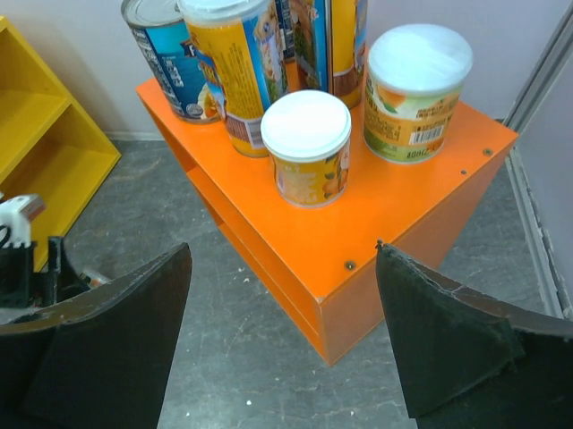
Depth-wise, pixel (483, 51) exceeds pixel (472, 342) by 54.5 cm.
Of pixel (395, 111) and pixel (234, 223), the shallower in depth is pixel (395, 111).
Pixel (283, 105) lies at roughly 26.4 cm from the camera.
